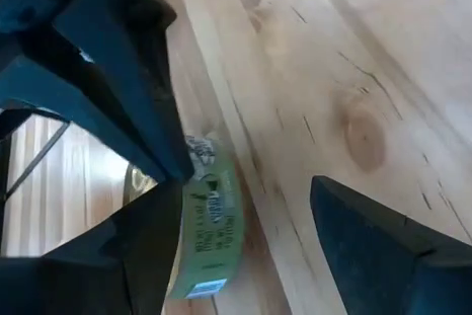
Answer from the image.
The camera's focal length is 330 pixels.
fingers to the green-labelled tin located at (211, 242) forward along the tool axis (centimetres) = 2.2
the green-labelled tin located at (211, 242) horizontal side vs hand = left
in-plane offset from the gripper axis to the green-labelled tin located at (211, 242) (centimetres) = left by 1.4, then down by 3.7
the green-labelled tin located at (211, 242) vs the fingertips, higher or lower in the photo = lower
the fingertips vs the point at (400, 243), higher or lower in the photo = higher
